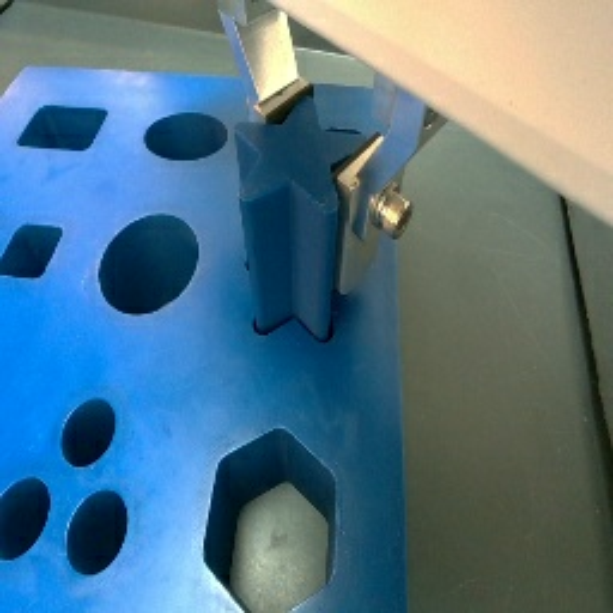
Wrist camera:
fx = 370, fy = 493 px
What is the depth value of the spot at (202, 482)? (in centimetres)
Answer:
around 12.3 centimetres
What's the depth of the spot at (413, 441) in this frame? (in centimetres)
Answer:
around 17.8 centimetres
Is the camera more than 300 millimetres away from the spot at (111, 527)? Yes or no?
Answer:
no
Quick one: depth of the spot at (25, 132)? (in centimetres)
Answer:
around 19.7 centimetres
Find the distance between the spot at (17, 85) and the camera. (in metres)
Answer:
around 0.213 metres
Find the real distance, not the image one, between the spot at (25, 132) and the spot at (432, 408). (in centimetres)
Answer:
around 23.8 centimetres
